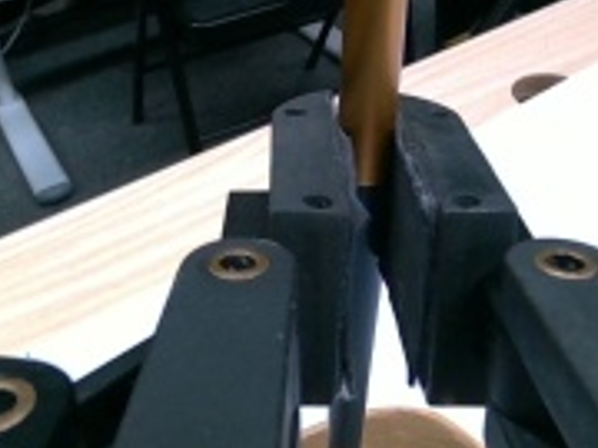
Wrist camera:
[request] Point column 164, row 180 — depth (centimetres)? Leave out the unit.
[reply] 40.9
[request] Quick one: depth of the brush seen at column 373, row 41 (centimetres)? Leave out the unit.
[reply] 9.3
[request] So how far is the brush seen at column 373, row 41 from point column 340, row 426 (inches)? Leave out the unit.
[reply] 2.7
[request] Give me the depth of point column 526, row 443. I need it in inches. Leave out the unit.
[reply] 3.1
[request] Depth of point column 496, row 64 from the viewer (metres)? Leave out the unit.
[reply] 0.485
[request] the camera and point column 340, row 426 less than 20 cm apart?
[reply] Yes
